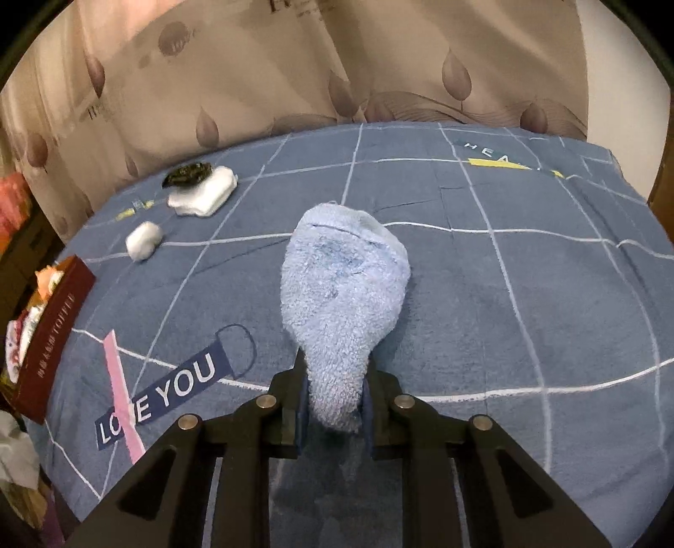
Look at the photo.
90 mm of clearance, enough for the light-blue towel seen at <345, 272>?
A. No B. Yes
B
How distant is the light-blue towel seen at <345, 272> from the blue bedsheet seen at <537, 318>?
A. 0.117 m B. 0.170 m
A
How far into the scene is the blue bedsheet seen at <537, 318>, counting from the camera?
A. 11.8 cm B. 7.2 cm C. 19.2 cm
A
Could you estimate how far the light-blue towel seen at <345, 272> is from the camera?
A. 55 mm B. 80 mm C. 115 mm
C
